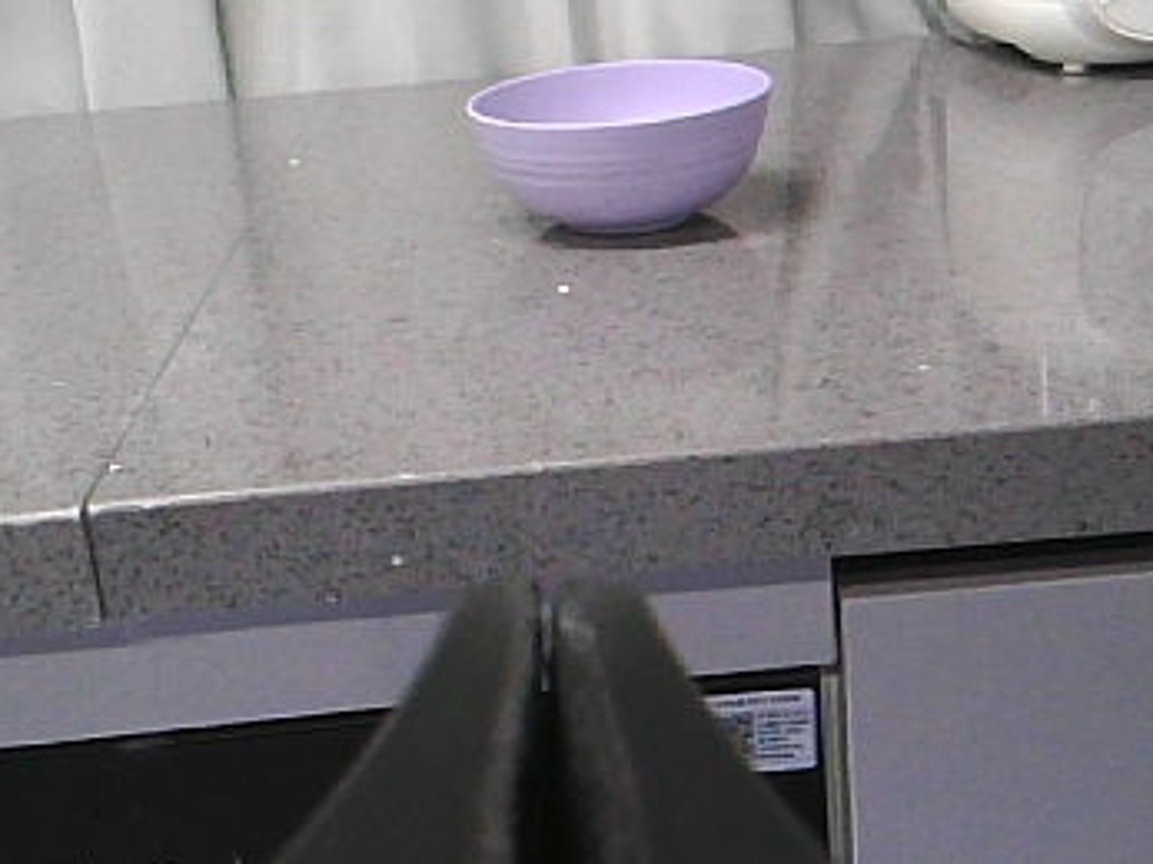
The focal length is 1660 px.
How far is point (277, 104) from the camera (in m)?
1.093
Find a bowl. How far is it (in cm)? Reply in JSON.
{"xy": [613, 147], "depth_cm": 67.4}
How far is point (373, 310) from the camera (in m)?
0.663
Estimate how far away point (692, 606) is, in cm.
53.5
